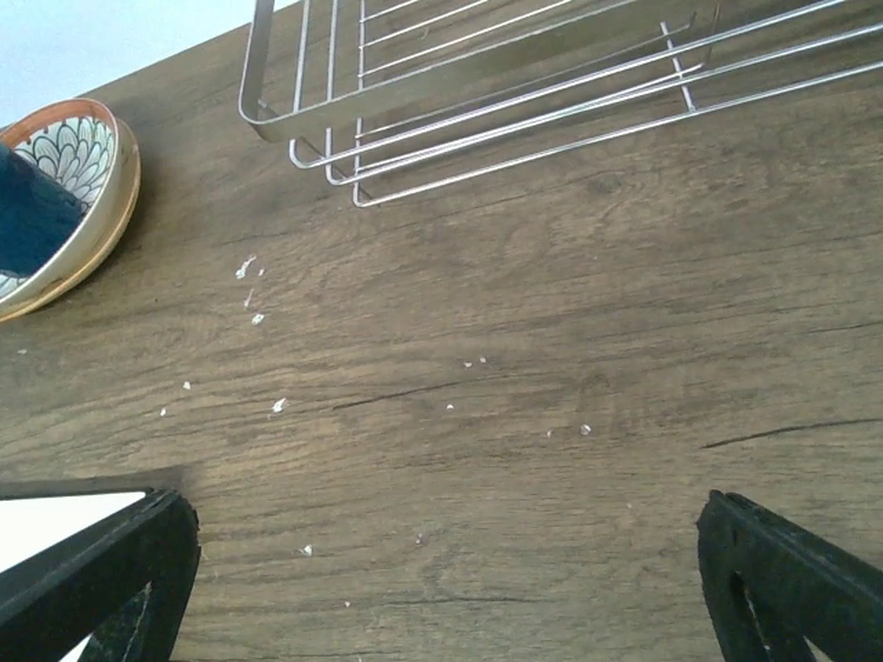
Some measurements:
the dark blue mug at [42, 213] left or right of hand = left
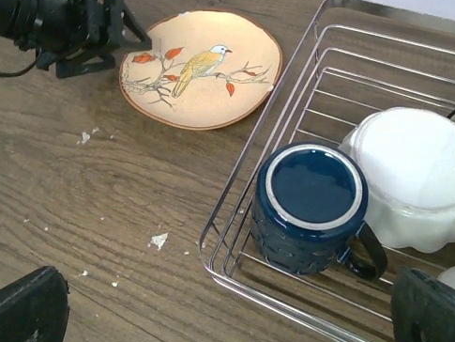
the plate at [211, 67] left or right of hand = left
